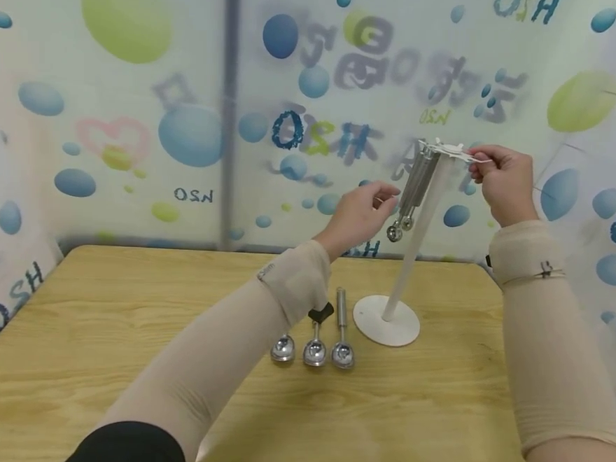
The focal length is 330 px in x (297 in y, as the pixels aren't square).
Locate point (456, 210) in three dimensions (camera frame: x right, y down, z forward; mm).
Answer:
(369, -56, 805)

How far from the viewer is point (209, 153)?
0.652 m

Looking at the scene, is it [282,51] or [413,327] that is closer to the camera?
[282,51]

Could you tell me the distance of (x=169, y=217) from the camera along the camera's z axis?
0.738 m

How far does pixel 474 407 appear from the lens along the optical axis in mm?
530

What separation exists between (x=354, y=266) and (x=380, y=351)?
244mm

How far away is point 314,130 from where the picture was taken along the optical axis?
0.669 m

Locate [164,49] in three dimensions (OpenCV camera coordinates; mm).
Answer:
(-231, -326, 545)

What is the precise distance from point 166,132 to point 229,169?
132mm

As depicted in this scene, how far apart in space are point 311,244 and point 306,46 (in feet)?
1.401

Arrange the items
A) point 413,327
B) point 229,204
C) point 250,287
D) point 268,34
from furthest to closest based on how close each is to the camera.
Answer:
point 229,204 → point 413,327 → point 268,34 → point 250,287

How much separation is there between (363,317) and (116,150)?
1.946 ft

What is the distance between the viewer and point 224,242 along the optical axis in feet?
2.553

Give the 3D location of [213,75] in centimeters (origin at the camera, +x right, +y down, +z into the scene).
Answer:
(-16.0, -29.3, 56.7)

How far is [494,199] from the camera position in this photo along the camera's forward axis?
0.420 m

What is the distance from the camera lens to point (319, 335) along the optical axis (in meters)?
0.607

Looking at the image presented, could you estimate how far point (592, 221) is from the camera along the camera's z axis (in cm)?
58.5

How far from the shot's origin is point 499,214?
0.423 meters

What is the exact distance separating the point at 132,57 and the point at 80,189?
308 mm

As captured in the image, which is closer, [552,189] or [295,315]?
[295,315]

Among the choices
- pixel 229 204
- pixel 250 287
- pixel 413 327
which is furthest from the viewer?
pixel 229 204

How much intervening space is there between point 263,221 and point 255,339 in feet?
1.495

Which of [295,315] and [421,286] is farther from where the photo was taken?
[421,286]
